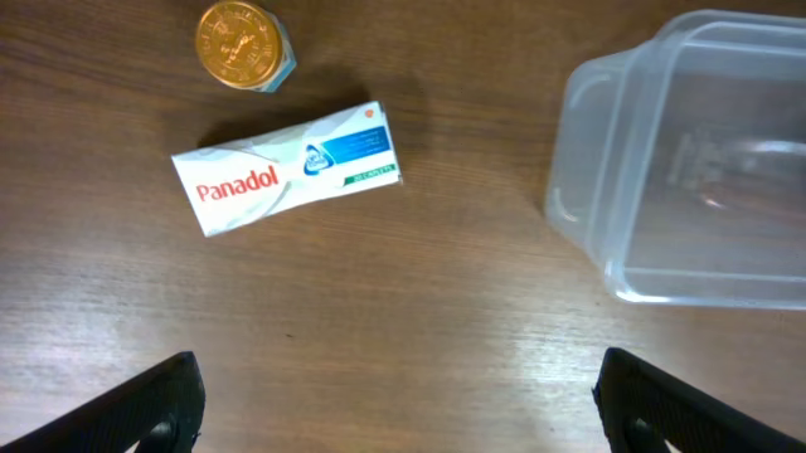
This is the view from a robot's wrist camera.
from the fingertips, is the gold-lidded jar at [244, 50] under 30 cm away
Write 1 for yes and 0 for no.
1
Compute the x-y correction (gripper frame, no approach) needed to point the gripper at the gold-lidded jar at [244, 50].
7.5 cm left and 6.3 cm up
